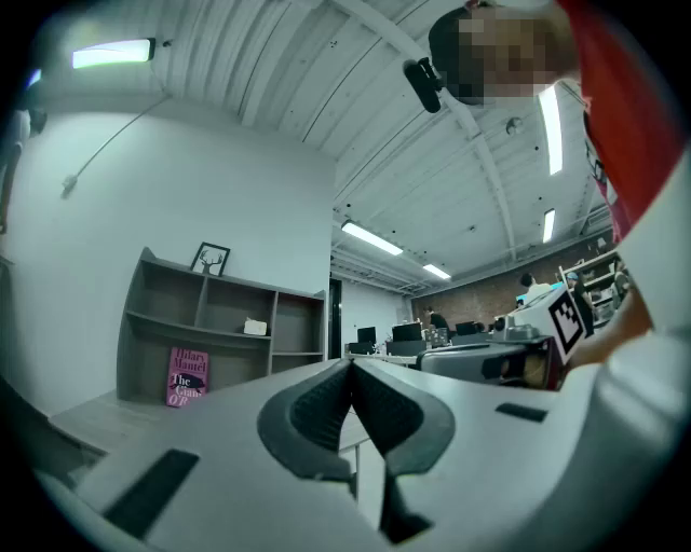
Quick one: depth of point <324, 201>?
128.2 centimetres
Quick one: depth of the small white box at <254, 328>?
60.2 centimetres
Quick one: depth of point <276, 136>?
119.9 centimetres
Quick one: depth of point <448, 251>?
327.9 centimetres
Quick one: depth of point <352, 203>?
226.2 centimetres
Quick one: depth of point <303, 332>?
85.6 centimetres
